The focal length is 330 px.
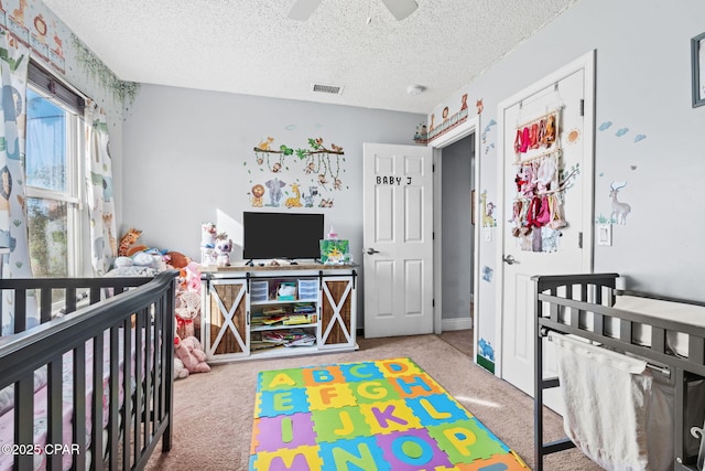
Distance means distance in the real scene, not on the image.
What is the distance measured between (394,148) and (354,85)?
0.75 m

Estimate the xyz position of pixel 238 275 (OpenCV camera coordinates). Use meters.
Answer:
(-0.96, 0.33, 2.79)

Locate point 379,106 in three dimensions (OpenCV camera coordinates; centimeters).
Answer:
(28, -135, 348)

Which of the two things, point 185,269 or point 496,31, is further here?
point 185,269

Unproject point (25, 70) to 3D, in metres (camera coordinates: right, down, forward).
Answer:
(-1.66, -0.84, 1.69)

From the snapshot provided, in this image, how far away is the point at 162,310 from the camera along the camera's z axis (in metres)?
1.54

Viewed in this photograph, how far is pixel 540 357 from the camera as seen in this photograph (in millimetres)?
1504

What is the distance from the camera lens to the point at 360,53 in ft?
7.99

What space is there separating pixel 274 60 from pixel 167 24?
2.36ft

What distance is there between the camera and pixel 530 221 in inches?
85.9

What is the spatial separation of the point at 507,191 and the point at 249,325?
7.59 feet

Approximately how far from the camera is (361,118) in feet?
11.6

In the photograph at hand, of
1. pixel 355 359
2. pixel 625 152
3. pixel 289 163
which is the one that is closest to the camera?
pixel 625 152

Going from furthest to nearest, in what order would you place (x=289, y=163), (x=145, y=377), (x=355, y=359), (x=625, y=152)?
(x=289, y=163)
(x=355, y=359)
(x=625, y=152)
(x=145, y=377)

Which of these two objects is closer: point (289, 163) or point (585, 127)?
point (585, 127)

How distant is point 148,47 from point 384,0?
6.11 ft

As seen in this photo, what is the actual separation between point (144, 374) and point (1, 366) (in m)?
0.93

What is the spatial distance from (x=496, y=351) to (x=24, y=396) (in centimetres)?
261

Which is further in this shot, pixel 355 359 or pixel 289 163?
pixel 289 163

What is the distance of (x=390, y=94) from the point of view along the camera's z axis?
3162 mm

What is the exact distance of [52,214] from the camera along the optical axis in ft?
7.05

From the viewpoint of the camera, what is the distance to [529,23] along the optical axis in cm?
206

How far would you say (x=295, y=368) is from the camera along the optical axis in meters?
2.62
